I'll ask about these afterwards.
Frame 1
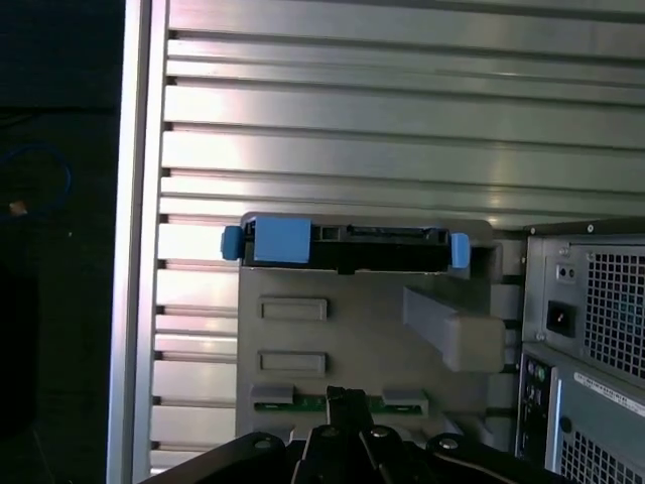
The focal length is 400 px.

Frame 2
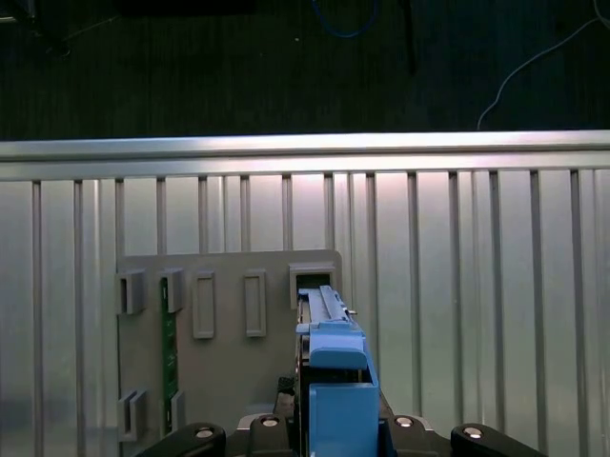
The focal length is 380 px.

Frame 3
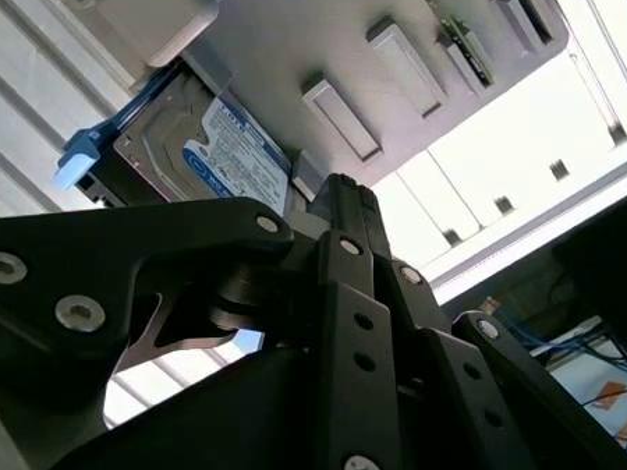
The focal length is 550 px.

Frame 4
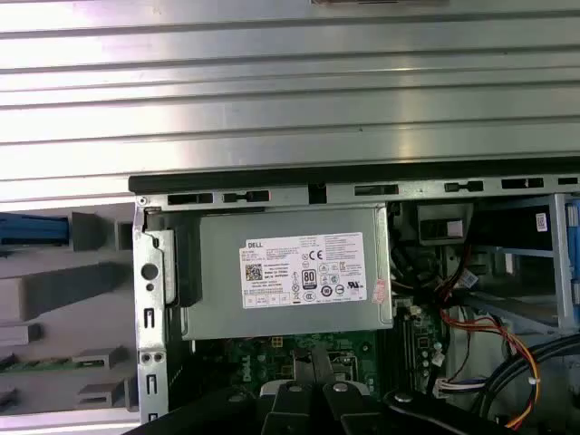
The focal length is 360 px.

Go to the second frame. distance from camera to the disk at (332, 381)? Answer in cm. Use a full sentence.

From where the picture was taken, the disk at (332, 381) is about 11.3 centimeters away.

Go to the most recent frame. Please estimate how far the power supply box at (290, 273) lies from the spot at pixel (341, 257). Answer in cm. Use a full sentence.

The Euclidean distance from the power supply box at (290, 273) to the spot at pixel (341, 257) measures 3.3 centimeters.

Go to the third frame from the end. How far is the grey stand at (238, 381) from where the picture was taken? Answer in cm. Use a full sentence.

The image puts the grey stand at (238, 381) at a depth of 34.2 centimeters.

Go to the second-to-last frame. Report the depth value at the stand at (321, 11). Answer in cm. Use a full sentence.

The camera is separated from the stand at (321, 11) by 29.8 centimeters.

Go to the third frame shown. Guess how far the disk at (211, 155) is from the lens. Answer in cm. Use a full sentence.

The disk at (211, 155) lies at roughly 24.0 centimeters from the camera.

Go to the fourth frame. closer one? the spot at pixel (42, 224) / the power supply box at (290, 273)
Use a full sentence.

For the spot at pixel (42, 224) versus the power supply box at (290, 273), closer to the camera is the power supply box at (290, 273).

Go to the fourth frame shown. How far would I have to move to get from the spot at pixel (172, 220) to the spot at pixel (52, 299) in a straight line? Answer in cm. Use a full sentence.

The distance separating the spot at pixel (172, 220) and the spot at pixel (52, 299) is roughly 13.4 centimeters.

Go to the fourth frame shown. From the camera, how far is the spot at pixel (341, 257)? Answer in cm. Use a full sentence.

The distance between the lens and the spot at pixel (341, 257) is 22.3 centimeters.

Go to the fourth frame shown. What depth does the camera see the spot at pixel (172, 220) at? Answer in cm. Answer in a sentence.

The distance between the camera and the spot at pixel (172, 220) comes out to 21.1 centimeters.

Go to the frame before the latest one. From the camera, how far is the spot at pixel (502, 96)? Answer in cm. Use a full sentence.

From where the picture was taken, the spot at pixel (502, 96) is about 32.8 centimeters away.

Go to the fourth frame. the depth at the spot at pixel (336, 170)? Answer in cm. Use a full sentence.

Relative to the camera, the spot at pixel (336, 170) sits at a depth of 21.3 centimeters.

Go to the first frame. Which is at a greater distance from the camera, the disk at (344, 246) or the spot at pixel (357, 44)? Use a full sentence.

Between the disk at (344, 246) and the spot at pixel (357, 44), the one lying at greater depth is the spot at pixel (357, 44).

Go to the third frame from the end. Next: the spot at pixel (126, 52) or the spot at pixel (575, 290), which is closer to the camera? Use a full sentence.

When the spot at pixel (126, 52) and the spot at pixel (575, 290) are compared by distance to the camera, the closer is the spot at pixel (575, 290).

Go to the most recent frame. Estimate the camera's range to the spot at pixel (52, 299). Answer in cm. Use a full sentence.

The distance between the lens and the spot at pixel (52, 299) is 26.4 centimeters.

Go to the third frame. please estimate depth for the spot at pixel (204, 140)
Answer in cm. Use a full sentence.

The camera depth at the spot at pixel (204, 140) is 24.4 centimeters.

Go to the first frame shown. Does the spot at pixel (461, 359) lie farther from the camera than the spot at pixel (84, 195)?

No.

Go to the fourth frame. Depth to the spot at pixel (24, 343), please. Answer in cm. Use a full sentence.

The spot at pixel (24, 343) has a depth from the camera of 35.3 centimeters.

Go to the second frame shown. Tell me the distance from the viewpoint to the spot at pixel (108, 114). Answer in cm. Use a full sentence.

The distance between the lens and the spot at pixel (108, 114) is 116.2 centimeters.

